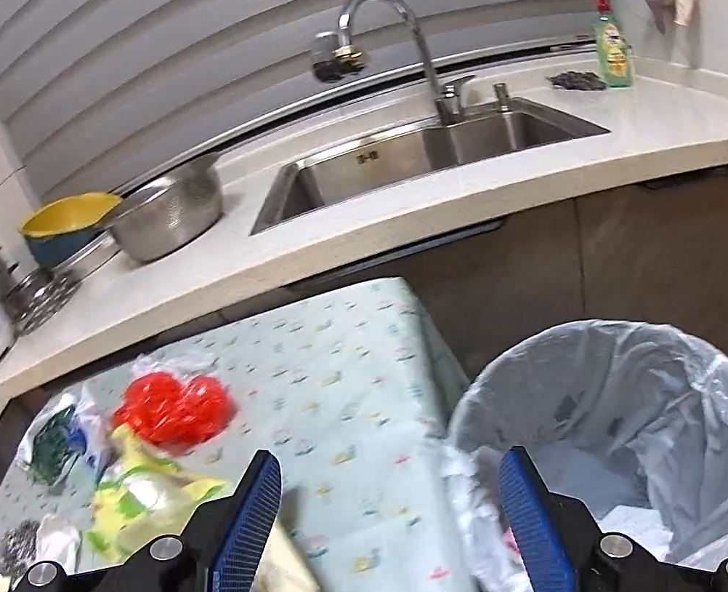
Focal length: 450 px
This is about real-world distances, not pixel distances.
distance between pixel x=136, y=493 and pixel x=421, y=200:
0.450 metres
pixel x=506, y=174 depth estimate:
0.540 metres
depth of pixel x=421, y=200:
0.551 metres
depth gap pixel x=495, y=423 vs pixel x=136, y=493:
0.139 metres
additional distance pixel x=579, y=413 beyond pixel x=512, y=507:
0.321 metres
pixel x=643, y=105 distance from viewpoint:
0.679 metres
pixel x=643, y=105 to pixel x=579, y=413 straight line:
0.630 metres
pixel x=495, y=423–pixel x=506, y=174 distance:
0.324 metres
